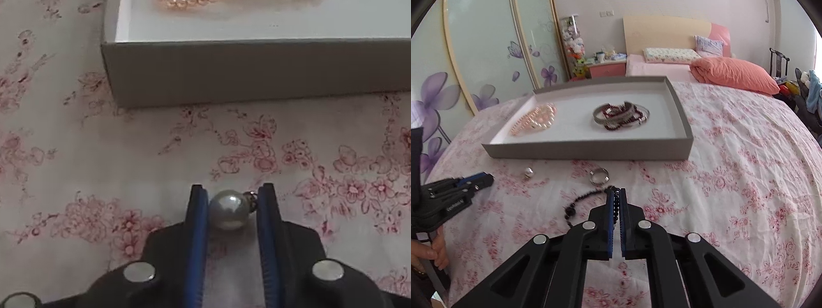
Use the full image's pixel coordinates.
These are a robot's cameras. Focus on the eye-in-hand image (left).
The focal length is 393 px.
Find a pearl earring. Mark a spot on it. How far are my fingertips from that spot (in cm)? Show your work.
Where the fingertips would meet: at (231, 203), depth ≈ 13.1 cm
Pearl earring: at (230, 209), depth ≈ 12.1 cm
Ahead = object depth − fingertip depth = 12.1 − 13.1 = -1.0 cm
Right of the fingertips ≈ 0.0 cm
Down from the fingertips ≈ -0.1 cm
Total distance = √(ahead² + right² + down²) = √((-1.0)² + 0.0² + (-0.1)²) = 1.0 cm
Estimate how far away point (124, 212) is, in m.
0.128
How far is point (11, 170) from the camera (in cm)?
13.4
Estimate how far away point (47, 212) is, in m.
0.125
